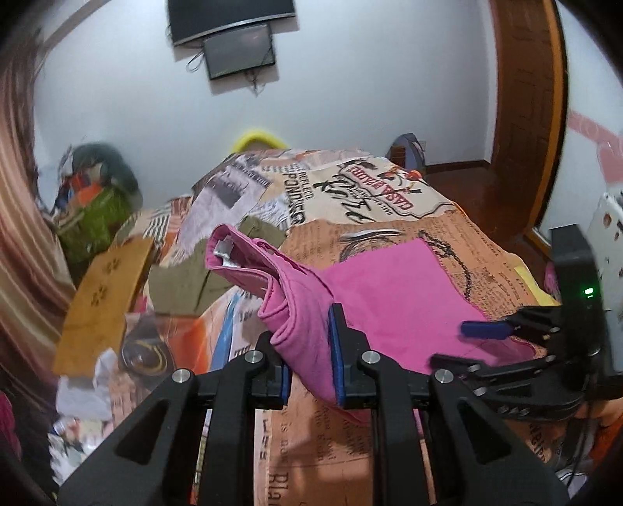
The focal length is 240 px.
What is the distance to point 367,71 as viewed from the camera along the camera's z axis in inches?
48.27

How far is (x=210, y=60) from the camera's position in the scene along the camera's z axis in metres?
0.935

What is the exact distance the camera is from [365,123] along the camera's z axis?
1470mm

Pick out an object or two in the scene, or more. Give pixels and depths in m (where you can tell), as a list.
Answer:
- pants (389, 296): 0.279 m
- bed (448, 222): 0.438 m
- waistband (234, 253)

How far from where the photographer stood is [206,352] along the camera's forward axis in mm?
317

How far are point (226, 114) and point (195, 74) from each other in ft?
1.143

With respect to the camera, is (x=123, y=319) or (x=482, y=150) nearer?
(x=123, y=319)

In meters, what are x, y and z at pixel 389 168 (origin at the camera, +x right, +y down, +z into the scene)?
(0.222, -0.239, 0.639)

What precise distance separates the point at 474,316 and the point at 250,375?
0.926ft

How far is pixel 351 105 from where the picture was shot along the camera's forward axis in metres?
1.373

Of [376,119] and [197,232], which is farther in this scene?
[376,119]

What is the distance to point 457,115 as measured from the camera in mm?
1522

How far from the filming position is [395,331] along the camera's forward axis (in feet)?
0.766

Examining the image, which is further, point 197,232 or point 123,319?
point 197,232

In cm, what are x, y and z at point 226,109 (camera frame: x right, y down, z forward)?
(-52.9, -87.1, 121.6)

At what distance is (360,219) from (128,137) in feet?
5.310

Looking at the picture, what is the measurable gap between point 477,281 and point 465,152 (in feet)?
6.886

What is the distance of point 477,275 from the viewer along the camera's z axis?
0.332m
